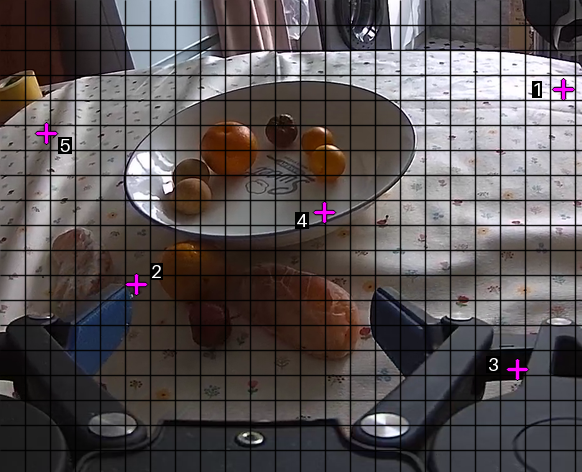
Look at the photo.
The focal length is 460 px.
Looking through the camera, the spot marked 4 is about 0.308 metres away.
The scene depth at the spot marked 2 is 0.286 metres.
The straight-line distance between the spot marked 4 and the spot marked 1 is 0.317 metres.
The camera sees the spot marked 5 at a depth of 0.498 metres.
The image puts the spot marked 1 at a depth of 0.413 metres.
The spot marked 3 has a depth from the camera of 0.085 metres.
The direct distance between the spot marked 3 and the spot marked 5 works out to 0.557 metres.
